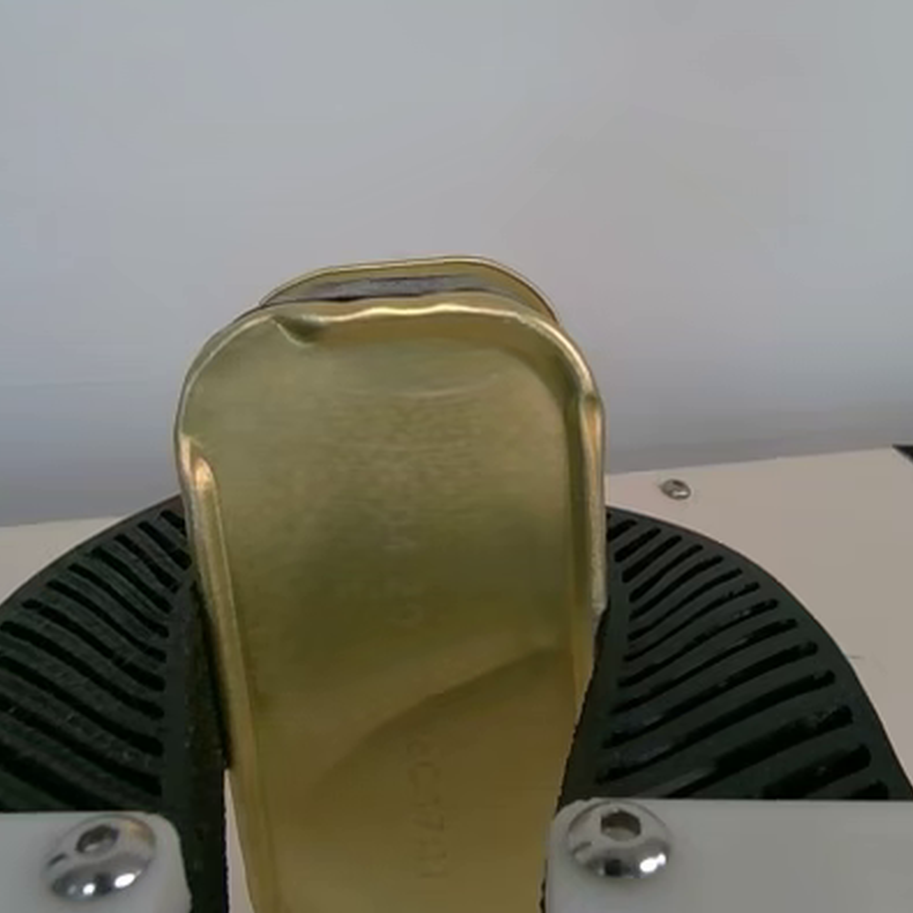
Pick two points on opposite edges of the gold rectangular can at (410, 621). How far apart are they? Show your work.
Real size ~ 4.5 cm
Opposite edges: (214, 641), (601, 603)
Size in the image = sqrt((601 - 214)**2 + (641 - 603)**2) = 389 px
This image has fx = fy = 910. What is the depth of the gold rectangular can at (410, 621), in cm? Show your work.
Depth = focal length * real size / size in the image = 910 * 4.5 / 389 = 10.5 cm
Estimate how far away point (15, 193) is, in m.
0.307
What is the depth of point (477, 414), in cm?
10.0
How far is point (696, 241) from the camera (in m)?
0.422
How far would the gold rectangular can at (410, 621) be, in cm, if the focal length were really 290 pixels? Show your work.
Depth = focal length * real size / size in the image = 290 * 4.5 / 389 = 3.4 cm
